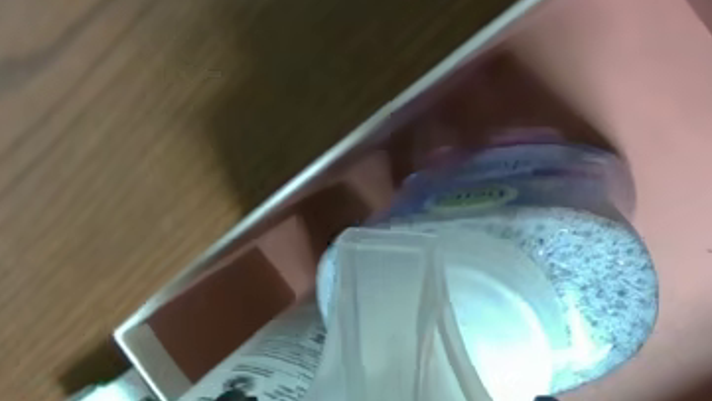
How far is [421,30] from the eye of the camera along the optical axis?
0.237m

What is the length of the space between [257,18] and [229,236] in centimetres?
11.7

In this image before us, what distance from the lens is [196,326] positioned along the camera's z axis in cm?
22.0

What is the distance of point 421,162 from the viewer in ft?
0.813

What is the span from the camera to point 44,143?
308 mm

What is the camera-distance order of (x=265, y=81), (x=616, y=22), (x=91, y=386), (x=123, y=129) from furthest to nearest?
(x=91, y=386) → (x=123, y=129) → (x=265, y=81) → (x=616, y=22)

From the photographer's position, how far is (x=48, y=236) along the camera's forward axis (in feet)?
1.054

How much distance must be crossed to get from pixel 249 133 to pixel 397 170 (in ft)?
0.215

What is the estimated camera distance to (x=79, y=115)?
0.297 meters

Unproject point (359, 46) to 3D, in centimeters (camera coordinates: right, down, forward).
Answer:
(0.2, -5.9, 24.6)

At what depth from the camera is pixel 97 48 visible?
0.936 ft

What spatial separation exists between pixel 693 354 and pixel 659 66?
0.348 ft

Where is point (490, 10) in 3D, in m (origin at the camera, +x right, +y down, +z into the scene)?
(0.048, -0.067, 0.227)

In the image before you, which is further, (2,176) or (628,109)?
(2,176)

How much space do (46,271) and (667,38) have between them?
299mm

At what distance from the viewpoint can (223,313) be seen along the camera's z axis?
23.6cm

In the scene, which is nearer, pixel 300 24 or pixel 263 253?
pixel 300 24
